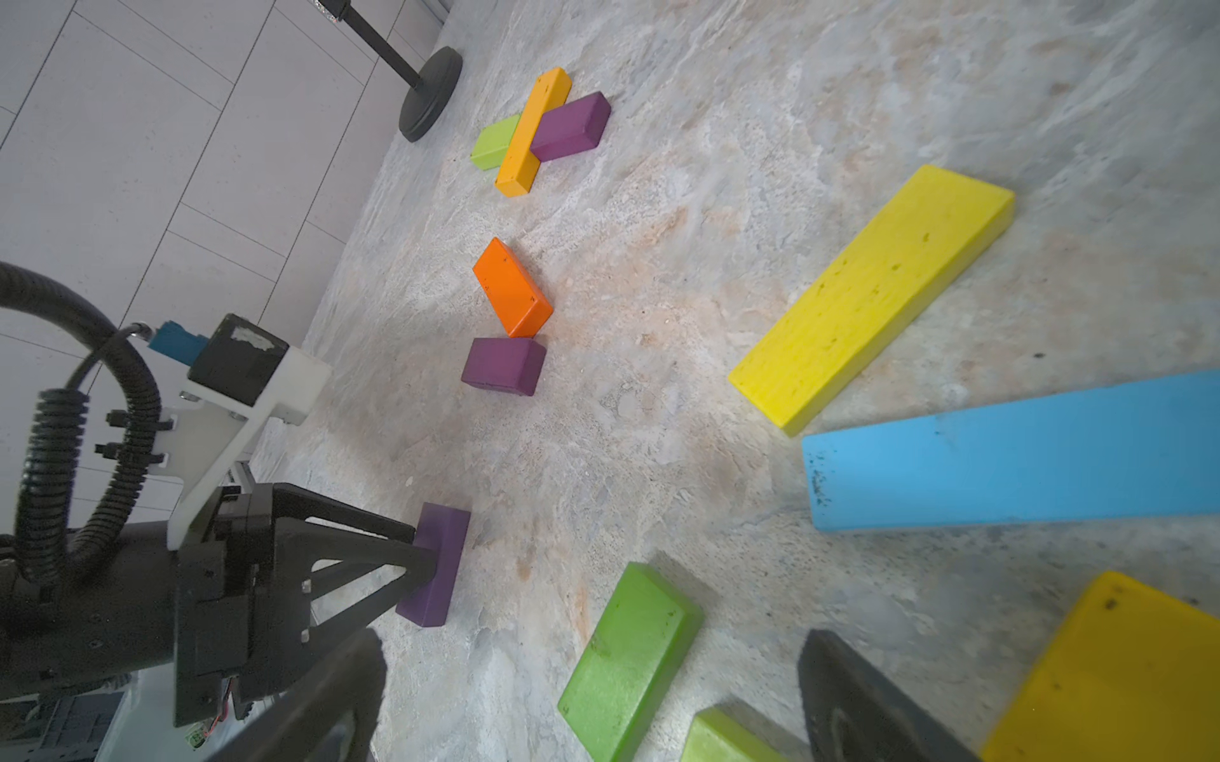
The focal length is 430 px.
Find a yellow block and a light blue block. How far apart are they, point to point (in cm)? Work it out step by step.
Yellow block: at (947, 215), depth ≈ 13.4 cm
Light blue block: at (934, 482), depth ≈ 11.7 cm
Gap in the image plane ≈ 7.7 cm
Depth gap = 13.4 − 11.7 = 1.7 cm
Total distance = √(gap in the image plane² + depth gap²) = √(7.7² + 1.7²) = 7.9 cm
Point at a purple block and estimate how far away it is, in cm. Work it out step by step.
Position in the image: (569, 128)
Edge pixels: (562, 106), (579, 152)
Apparent size = √((579 − 562)² + (152 − 106)²) = 49 px
True size ≈ 3.6 cm
Distance from the camera = focal length × true size / apparent size = 430 × 3.6 / 49 = 31.6 cm
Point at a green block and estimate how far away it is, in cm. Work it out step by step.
Position in the image: (650, 620)
Edge pixels: (587, 646), (668, 687)
Apparent size = √((668 − 587)² + (687 − 646)²) = 91 px
True size ≈ 3.3 cm
Distance from the camera = focal length × true size / apparent size = 430 × 3.3 / 91 = 15.6 cm
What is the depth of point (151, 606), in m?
0.18
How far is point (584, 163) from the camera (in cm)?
29.8
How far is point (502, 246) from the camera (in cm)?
30.3
